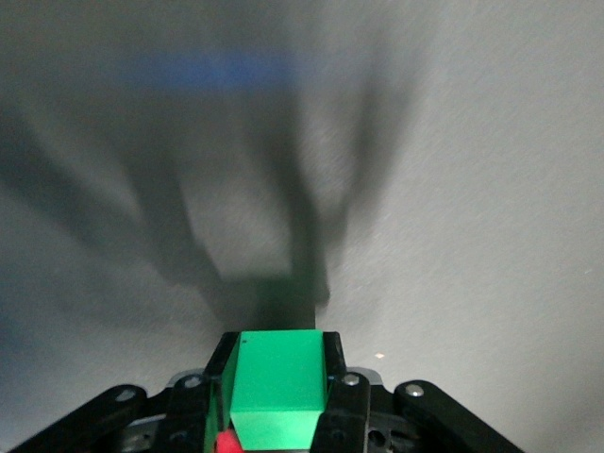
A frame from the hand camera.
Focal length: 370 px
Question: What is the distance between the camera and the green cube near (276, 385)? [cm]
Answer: 13.2 centimetres

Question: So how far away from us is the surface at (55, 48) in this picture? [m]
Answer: 0.098 metres

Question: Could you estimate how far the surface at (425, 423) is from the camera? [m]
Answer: 0.097 metres

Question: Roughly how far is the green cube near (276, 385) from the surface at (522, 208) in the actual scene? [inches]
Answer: 4.4 inches

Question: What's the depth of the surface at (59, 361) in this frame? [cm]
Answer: 18.5 centimetres

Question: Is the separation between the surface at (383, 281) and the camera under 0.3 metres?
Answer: yes

